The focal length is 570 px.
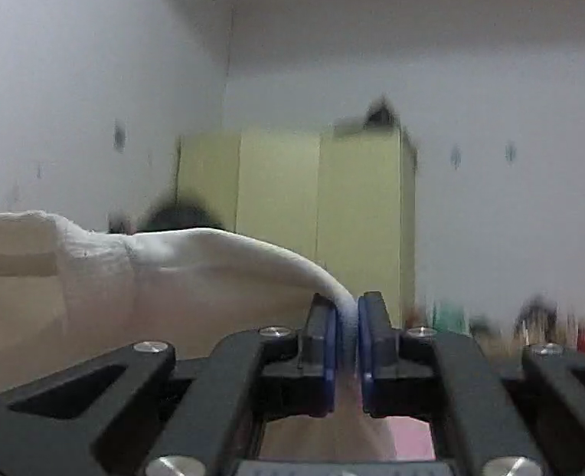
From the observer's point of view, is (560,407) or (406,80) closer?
(560,407)

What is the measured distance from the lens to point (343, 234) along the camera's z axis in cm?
264.2

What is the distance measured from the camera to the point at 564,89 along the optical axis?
2.60m

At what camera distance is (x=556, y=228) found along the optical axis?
99.82 inches

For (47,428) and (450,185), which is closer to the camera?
(47,428)

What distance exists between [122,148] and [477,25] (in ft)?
6.25

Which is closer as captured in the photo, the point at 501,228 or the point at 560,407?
the point at 560,407

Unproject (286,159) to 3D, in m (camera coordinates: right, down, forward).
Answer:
(-0.030, -0.385, 2.812)

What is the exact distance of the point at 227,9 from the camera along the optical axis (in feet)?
10.82

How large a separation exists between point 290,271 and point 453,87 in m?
2.90

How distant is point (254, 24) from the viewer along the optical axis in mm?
3305

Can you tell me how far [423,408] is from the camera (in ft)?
0.32

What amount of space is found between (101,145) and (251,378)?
2.41m

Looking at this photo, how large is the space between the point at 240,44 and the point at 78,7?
4.509 ft

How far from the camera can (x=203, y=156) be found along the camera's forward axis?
2.98 meters

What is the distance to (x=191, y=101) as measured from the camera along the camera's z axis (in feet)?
9.84

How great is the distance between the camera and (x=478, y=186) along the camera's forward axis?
106.32 inches

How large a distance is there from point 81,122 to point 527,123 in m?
2.07

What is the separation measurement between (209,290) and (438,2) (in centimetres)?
314.0

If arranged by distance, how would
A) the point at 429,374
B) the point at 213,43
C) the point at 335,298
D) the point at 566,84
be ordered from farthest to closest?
1. the point at 213,43
2. the point at 566,84
3. the point at 335,298
4. the point at 429,374

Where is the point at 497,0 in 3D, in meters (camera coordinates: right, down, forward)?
(1.089, -1.266, 2.771)

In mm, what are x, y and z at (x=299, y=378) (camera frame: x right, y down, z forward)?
(1, 24, 98)

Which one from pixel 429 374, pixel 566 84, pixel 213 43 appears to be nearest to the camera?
pixel 429 374
